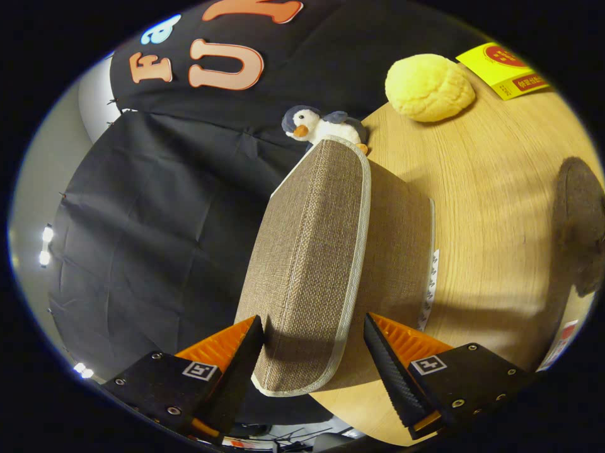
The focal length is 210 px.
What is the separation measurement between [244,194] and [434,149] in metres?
0.793

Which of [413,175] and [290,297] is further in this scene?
[413,175]

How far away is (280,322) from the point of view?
119mm

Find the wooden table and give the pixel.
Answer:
(488, 189)

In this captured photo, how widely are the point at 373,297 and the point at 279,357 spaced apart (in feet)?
0.312

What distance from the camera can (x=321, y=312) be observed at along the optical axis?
0.408ft

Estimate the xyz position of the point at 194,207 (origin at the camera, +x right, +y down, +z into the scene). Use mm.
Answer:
(-468, -96, 809)

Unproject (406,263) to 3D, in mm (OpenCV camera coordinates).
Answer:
(103, 41, 185)

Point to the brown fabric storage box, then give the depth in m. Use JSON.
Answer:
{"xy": [399, 245], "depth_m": 0.185}

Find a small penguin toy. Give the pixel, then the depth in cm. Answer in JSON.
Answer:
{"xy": [321, 128], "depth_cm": 41.7}

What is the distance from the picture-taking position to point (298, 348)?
113 mm

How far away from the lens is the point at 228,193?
86.9cm

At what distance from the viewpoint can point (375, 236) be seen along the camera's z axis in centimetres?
17.2

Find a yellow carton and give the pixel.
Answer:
(504, 69)

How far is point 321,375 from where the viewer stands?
11.1 cm

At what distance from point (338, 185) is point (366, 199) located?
27 millimetres

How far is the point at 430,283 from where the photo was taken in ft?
0.650

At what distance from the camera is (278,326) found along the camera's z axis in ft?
0.388

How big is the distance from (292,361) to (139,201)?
999mm

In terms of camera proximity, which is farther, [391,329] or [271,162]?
[271,162]

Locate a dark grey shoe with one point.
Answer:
[583, 226]

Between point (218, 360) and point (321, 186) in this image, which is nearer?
point (218, 360)
